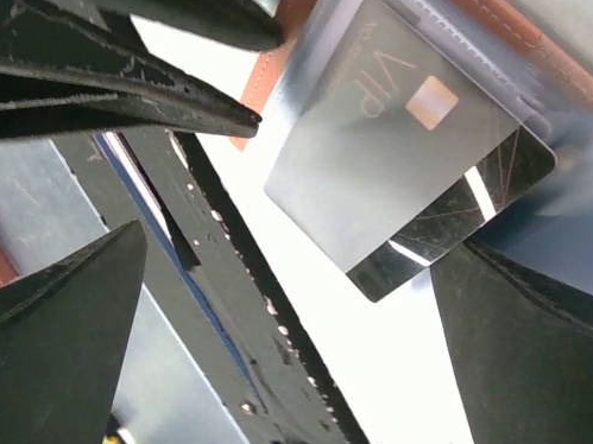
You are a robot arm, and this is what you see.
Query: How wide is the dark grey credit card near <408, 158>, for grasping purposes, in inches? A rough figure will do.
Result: I'd estimate 2 inches.
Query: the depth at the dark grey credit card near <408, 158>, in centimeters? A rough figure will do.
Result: Looks like 13 centimeters.
